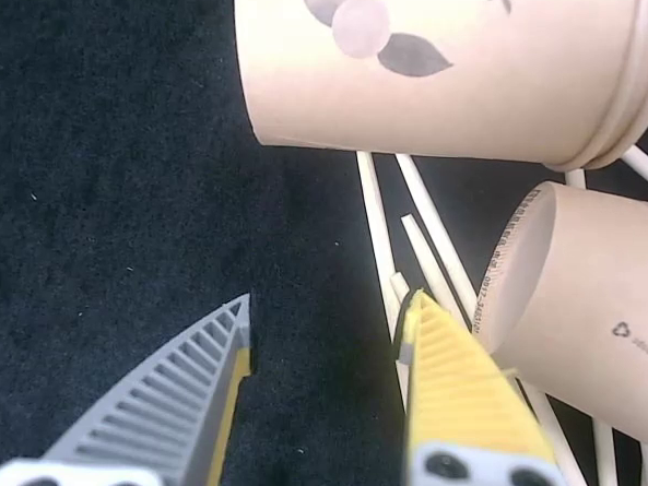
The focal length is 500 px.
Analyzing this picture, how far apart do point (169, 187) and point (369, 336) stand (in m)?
0.084

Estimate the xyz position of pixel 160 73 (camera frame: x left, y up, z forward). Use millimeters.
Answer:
(56, 58, 169)

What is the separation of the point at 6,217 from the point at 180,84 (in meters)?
0.074

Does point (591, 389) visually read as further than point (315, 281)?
No

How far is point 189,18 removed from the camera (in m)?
0.171

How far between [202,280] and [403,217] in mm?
71

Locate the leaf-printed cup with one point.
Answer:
(439, 59)

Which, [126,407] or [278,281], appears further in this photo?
[278,281]

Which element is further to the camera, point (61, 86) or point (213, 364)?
point (61, 86)

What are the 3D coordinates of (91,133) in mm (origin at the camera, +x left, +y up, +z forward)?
(79, 37, 167)

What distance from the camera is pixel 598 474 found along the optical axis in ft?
0.548

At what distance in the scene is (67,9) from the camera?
0.169m

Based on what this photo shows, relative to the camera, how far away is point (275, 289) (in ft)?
0.544

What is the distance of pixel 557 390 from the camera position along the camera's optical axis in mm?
123

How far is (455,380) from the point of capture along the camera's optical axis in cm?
10.2

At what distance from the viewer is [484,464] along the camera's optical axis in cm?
8.2

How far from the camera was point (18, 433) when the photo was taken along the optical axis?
0.526 ft

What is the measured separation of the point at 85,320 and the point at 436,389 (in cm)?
12.0
